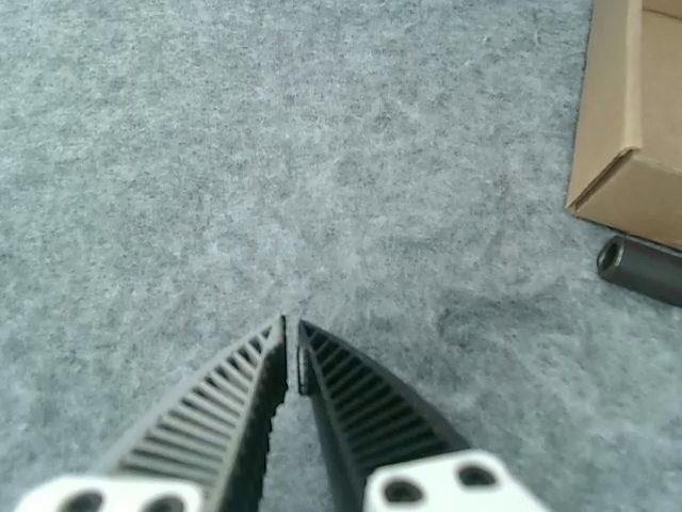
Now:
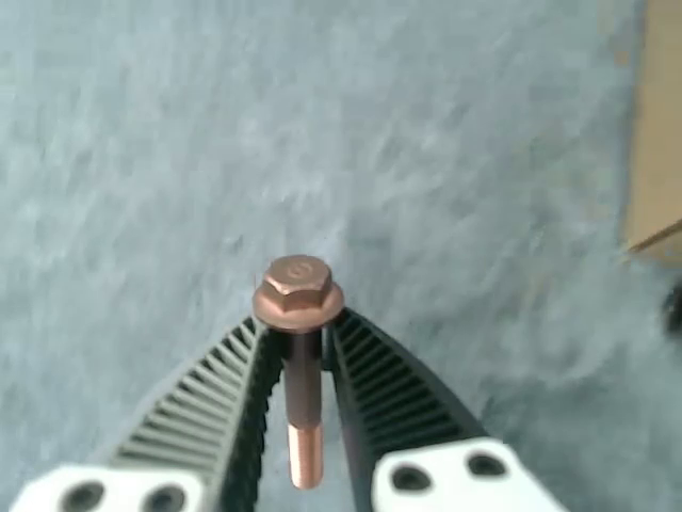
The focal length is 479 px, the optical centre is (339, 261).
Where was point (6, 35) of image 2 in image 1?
out of view
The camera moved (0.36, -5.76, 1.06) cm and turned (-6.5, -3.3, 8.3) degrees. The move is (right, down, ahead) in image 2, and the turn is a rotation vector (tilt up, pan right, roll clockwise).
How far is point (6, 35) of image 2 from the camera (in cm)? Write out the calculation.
Same point in image 1: out of view, so can't triangulate
Depth by eye ≈ 26.5 cm
